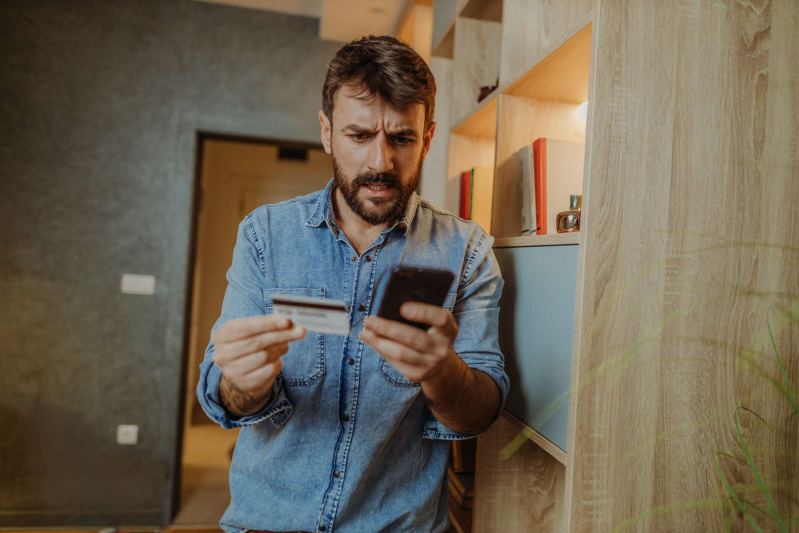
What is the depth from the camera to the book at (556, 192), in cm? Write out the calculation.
Edge pixels: (553, 139), (553, 233)
True span across the view ~ 22.6 cm
Span in the image = 233 - 139 = 94 px
Focal length ~ 450 px
Depth = focal length * true span / span in the image = 450 * 22.6 / 94 = 108.2 cm
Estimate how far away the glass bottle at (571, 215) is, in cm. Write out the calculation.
Edge pixels: (571, 195), (568, 232)
True span across the view ~ 7.9 cm
Span in the image = sqrt((571 - 568)**2 + (232 - 195)**2) = 37 px
Depth = focal length * true span / span in the image = 450 * 7.9 / 37 = 96.1 cm
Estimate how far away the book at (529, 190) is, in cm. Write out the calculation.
Edge pixels: (526, 145), (529, 235)
True span across the view ~ 22.8 cm
Span in the image = sqrt((529 - 526)**2 + (235 - 145)**2) = 90 px
Depth = focal length * true span / span in the image = 450 * 22.8 / 90 = 114.0 cm
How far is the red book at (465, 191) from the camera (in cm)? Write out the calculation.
Edge pixels: (466, 170), (464, 219)
True span across the view ~ 18.2 cm
Span in the image = sqrt((466 - 464)**2 + (219 - 170)**2) = 49 px
Depth = focal length * true span / span in the image = 450 * 18.2 / 49 = 167.1 cm
